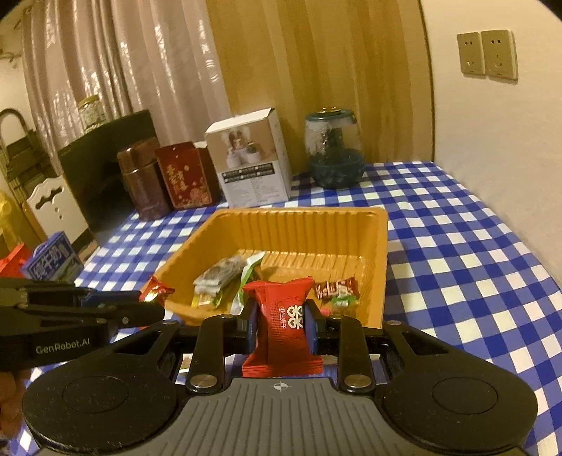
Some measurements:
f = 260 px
Find the real distance, not the image one, between the orange plastic tray at (383, 246) and the spot at pixel (211, 111). I need it in centimeters.

Roughly 143.7 centimeters in a straight line.

What's the additional depth of the spot at pixel (211, 111) compared with the orange plastic tray at (383, 246) in centimeters?

109.8 centimeters more distance.

Distance between the spot at pixel (392, 209) and the red candy packet at (285, 326) please
I need it in centimeters.

Close to 38.7 centimeters.

The red candy packet at (285, 326) — depth in centimeters?

Approximately 13.0 centimeters.

What distance is the spot at pixel (392, 209) from the camera at in centimeters?

Its depth is about 44.4 centimeters.

